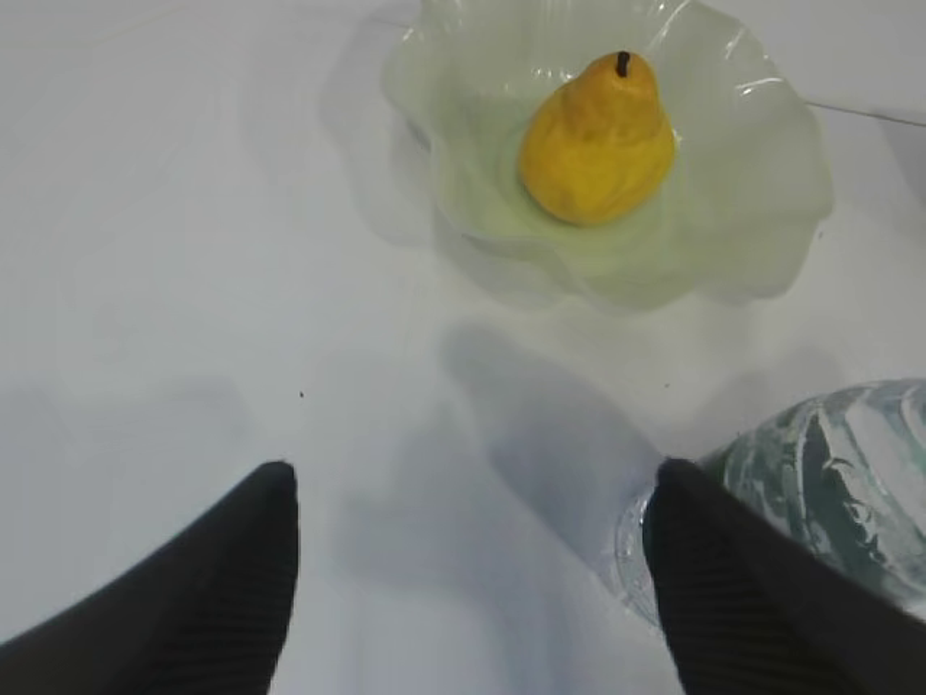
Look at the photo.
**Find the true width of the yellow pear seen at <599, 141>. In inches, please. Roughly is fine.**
3in

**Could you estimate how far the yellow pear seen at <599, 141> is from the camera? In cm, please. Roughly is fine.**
31cm

